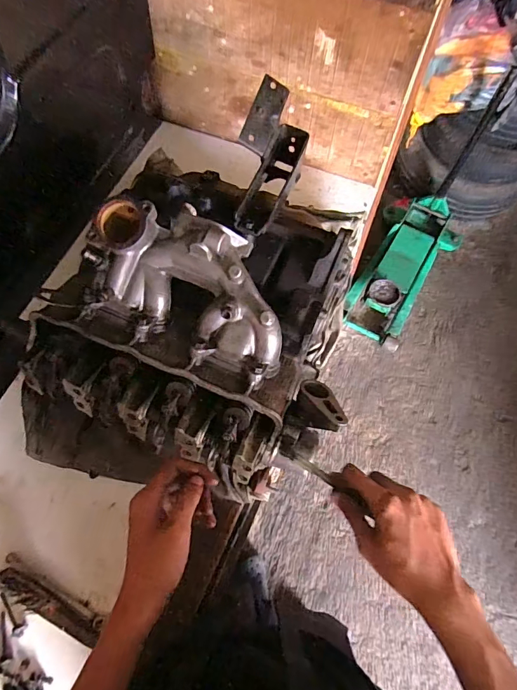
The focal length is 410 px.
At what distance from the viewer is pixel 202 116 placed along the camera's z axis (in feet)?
3.219

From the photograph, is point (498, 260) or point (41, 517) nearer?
point (41, 517)

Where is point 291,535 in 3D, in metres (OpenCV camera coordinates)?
(0.103, 0.590, 1.277)

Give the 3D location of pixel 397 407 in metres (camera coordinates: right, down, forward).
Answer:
(0.483, 0.217, 1.429)

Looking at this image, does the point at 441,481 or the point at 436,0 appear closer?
the point at 436,0

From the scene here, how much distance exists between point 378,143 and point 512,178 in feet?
3.205

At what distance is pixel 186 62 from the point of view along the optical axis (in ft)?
2.876

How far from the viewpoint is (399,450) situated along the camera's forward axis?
1.353 m

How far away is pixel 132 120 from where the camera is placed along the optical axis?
2.899ft

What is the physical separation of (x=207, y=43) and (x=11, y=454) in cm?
85.3

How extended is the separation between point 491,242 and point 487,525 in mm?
1102

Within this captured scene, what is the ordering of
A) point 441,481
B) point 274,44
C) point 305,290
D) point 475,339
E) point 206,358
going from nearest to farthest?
1. point 206,358
2. point 305,290
3. point 274,44
4. point 441,481
5. point 475,339

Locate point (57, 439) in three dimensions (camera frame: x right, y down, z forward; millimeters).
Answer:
(-320, 151, 656)

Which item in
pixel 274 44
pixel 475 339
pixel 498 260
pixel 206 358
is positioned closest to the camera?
pixel 206 358

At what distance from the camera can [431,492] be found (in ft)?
4.287

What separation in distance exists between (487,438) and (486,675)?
122.1cm

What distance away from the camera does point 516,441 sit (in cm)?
137.7

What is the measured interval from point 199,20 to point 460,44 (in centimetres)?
94.2

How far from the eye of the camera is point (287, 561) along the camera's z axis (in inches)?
48.63

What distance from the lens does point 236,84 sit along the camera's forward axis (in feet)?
2.882

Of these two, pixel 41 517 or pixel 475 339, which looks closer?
pixel 41 517

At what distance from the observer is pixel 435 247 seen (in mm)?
1554

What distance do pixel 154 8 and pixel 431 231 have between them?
4.075 feet
